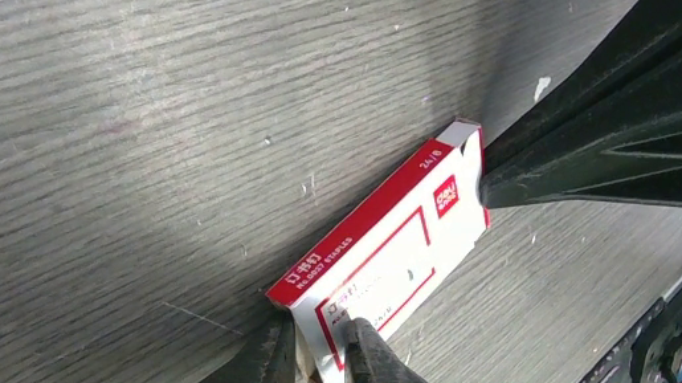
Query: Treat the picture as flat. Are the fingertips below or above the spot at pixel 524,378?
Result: above
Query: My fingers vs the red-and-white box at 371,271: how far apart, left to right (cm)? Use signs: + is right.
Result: 1.5
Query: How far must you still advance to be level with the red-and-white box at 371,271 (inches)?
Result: 0.4
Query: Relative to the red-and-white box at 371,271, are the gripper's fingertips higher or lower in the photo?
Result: lower
